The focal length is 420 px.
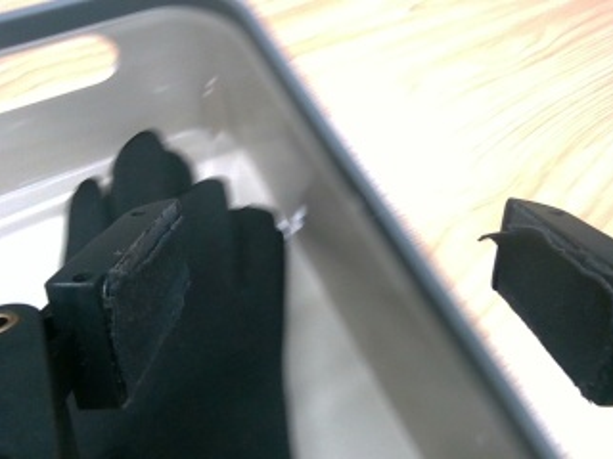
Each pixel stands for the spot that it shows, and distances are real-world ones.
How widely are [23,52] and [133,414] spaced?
153mm

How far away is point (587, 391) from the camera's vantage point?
7.4 cm

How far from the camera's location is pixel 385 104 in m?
0.271

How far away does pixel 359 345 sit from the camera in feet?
0.659

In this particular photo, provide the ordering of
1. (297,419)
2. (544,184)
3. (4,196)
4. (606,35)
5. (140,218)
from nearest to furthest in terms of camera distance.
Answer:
(140,218), (297,419), (4,196), (544,184), (606,35)

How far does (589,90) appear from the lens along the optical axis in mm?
294

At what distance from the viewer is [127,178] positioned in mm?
222

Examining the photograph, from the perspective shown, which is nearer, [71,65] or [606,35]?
[71,65]

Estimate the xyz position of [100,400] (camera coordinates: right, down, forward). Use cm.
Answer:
(-3.6, 3.0, 7.2)

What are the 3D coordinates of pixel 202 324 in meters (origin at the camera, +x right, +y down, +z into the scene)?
(-0.049, 0.045, 0.198)

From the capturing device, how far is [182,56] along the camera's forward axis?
203 millimetres

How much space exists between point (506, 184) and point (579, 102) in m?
0.101

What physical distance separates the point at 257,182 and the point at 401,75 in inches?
5.13

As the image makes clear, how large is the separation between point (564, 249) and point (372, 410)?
137 mm

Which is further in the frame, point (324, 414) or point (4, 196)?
point (4, 196)

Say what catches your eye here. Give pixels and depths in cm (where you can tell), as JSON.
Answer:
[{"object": "black glove", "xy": [223, 316], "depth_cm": 20.0}, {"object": "grey tray", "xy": [366, 220]}]

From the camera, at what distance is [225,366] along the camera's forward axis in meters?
0.191

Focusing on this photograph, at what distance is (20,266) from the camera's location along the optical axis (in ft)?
0.667
